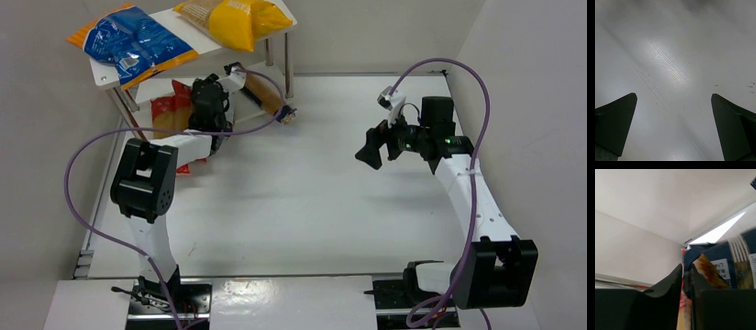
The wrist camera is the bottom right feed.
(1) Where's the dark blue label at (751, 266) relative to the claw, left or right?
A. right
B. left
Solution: A
